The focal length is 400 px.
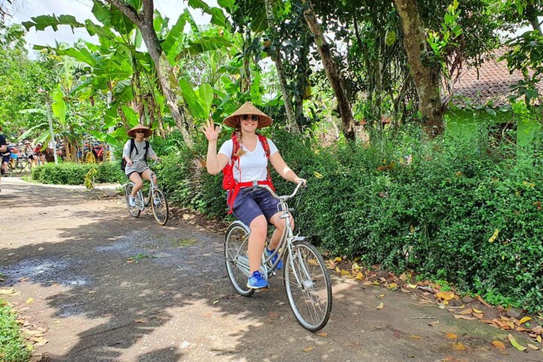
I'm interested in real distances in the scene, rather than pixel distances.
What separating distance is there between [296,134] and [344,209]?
2233 millimetres

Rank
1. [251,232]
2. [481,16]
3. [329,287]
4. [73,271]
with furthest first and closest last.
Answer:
[481,16] > [73,271] > [251,232] > [329,287]

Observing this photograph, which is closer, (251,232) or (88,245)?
(251,232)

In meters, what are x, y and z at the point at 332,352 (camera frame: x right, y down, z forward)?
(0.46, 1.29, 3.01)

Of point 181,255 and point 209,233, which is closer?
point 181,255

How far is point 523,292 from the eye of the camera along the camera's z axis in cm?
348

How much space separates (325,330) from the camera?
132 inches

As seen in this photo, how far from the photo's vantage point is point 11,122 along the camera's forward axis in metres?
25.5

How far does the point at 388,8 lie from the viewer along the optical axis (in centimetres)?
689

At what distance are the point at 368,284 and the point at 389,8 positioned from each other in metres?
4.89

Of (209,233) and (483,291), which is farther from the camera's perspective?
(209,233)

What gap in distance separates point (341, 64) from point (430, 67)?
8.55ft

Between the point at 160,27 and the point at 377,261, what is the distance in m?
9.25

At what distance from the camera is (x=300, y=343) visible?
3.14m

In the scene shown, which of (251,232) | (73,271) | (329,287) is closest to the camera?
(329,287)

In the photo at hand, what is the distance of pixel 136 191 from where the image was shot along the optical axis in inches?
314

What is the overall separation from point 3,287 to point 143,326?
212 centimetres

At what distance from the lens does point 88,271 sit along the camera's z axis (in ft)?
16.2

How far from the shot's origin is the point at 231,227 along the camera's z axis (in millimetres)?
4270

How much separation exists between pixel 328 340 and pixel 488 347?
122 cm

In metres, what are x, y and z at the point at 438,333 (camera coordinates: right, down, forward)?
(1.38, 1.26, 3.30)

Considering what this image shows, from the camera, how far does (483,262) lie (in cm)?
363

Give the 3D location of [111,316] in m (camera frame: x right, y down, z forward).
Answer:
(-1.47, 1.25, 3.68)
